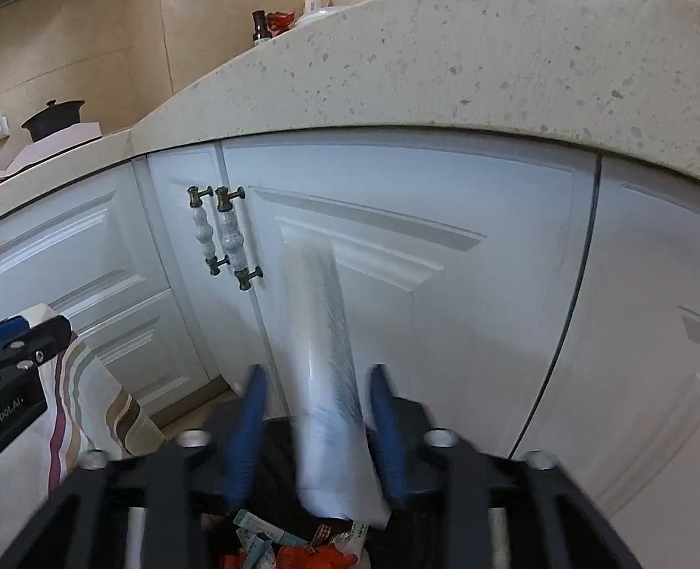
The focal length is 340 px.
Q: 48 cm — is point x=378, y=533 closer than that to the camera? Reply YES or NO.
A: YES
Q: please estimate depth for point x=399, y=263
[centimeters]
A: ~21.5 cm
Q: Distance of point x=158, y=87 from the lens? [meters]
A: ~0.674 m
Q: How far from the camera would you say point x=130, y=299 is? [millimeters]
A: ~653 mm
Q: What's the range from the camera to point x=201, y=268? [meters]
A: ~0.559 m
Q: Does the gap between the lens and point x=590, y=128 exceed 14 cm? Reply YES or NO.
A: NO
